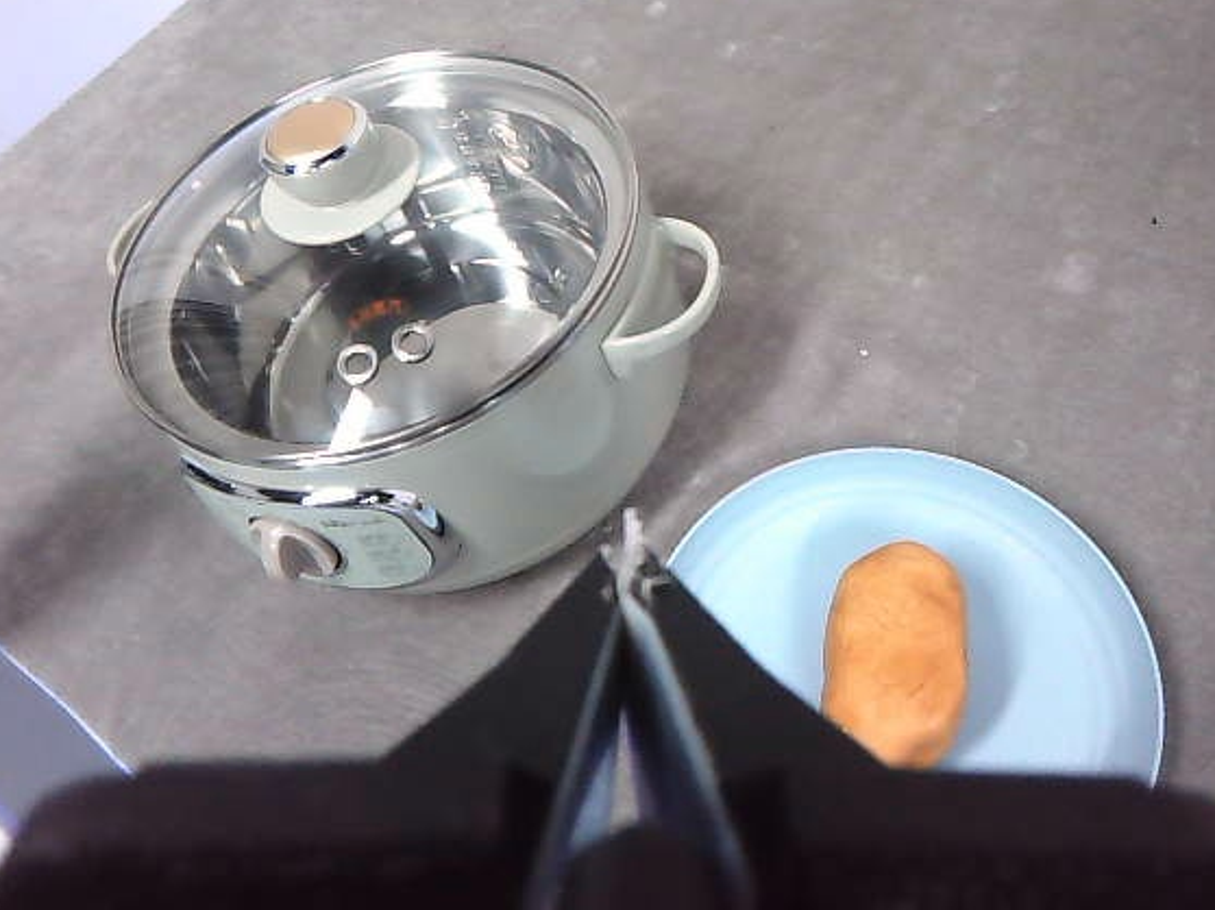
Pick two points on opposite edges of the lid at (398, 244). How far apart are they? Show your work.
Physical span ≈ 23.5 cm
Endpoints: (134, 393), (612, 124)
Span in pixels = √((612 - 134)² + (393 - 124)²) = 548 px
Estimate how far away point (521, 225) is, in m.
0.529
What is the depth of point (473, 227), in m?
0.537
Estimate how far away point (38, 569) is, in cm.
53.7
